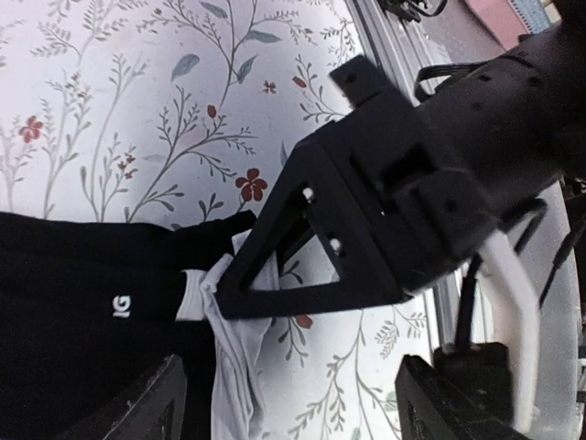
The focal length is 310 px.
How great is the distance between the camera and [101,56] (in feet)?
0.456

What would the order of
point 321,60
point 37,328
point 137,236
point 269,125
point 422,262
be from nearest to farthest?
1. point 422,262
2. point 37,328
3. point 137,236
4. point 269,125
5. point 321,60

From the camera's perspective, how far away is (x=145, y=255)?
0.417ft

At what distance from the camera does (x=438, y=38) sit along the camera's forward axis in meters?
0.341

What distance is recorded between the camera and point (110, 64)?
0.141m

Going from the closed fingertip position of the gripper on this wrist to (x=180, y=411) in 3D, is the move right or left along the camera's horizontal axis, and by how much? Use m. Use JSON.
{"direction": "left", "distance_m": 0.038}

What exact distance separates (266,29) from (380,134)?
6.79 inches

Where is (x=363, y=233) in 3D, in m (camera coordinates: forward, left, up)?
(0.084, -0.020, -0.005)

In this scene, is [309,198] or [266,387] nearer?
[309,198]

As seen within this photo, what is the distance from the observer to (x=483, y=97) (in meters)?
0.084

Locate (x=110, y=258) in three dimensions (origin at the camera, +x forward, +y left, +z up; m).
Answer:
(0.120, 0.078, -0.019)

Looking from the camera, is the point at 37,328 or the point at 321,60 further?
the point at 321,60

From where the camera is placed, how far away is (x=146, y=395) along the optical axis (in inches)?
2.62

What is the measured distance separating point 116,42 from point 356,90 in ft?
0.499

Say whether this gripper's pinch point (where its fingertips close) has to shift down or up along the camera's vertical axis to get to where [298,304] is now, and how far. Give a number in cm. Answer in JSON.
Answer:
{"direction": "up", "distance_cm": 2.1}

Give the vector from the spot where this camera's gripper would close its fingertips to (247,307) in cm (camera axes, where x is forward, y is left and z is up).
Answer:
(2.7, 1.7, 1.5)

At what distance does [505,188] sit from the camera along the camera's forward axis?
82mm

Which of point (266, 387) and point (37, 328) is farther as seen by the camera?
point (266, 387)

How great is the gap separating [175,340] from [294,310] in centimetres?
5.8

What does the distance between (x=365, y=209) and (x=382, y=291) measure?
2.3 cm

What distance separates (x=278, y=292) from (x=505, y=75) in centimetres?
11.4

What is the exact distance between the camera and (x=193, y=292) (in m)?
0.130

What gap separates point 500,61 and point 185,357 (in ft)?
0.579

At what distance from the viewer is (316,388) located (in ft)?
0.505

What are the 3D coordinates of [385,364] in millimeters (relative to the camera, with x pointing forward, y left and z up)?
(179, -62, -96)

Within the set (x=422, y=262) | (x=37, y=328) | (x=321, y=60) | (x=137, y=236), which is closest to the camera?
(x=422, y=262)

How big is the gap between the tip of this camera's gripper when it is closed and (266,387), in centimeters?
6.1
